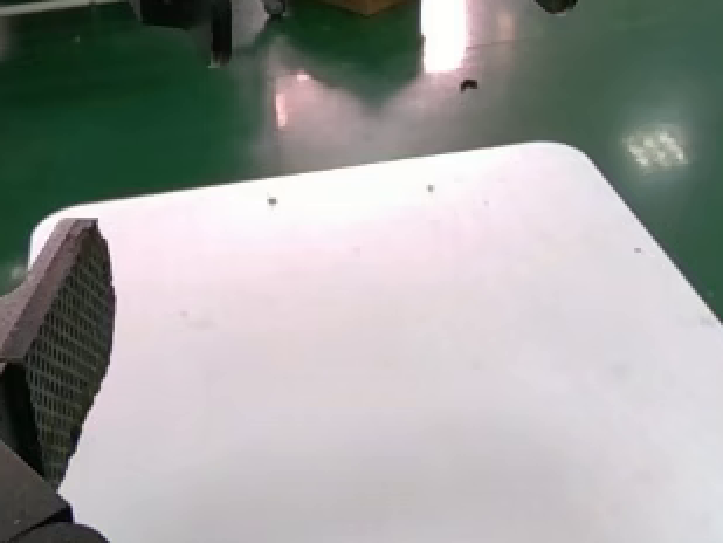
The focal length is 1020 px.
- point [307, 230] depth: 37.6 inches.
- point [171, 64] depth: 109.0 inches.
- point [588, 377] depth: 31.2 inches.
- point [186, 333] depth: 33.4 inches.
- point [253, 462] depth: 28.9 inches.
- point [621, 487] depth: 27.9 inches.
